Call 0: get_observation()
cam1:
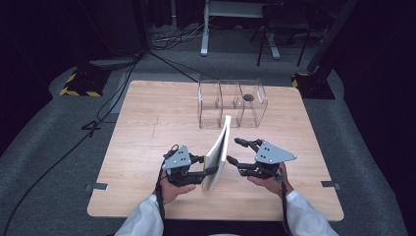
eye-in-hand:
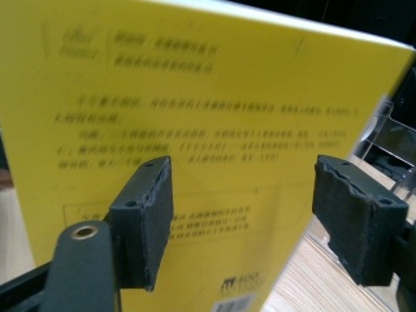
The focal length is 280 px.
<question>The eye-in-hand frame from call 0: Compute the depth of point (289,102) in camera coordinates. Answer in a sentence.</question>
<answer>The image puts point (289,102) at a depth of 5in.</answer>
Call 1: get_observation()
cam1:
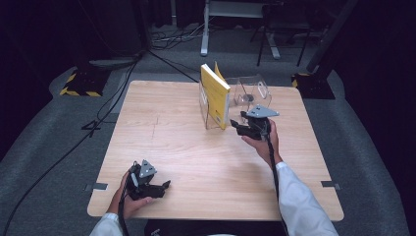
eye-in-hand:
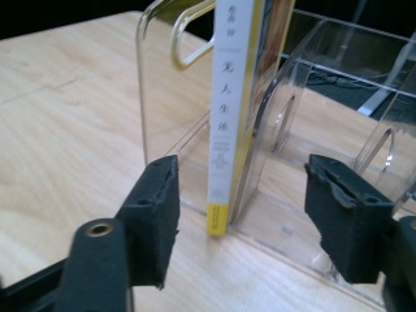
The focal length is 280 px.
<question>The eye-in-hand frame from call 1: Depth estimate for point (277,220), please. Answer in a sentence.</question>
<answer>The camera's distance to point (277,220) comes out to 9in.</answer>
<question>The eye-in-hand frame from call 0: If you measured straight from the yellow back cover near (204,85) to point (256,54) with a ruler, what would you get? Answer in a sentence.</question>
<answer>Point (256,54) lies at a distance from the yellow back cover near (204,85) of about 1in.</answer>
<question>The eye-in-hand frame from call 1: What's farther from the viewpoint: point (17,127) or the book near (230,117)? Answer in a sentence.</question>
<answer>Looking at point (17,127) and the book near (230,117), the one further back is point (17,127).</answer>
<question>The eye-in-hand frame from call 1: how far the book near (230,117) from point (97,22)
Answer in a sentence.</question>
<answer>Between the book near (230,117) and point (97,22), the distance is 18in.</answer>
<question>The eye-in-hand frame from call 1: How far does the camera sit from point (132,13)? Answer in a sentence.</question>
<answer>Along the camera's viewing axis, point (132,13) is 21in out.</answer>
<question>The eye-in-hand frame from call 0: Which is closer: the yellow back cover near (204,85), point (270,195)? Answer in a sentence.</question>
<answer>From the camera's viewpoint, the closer of the yellow back cover near (204,85) and point (270,195) is the yellow back cover near (204,85).</answer>
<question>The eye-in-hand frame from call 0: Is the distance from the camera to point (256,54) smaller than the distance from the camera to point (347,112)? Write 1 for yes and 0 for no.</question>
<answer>1</answer>
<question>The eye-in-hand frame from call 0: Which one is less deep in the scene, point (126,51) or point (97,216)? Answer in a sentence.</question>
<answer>Between point (97,216) and point (126,51), the nearer to the camera turns out to be point (126,51).</answer>
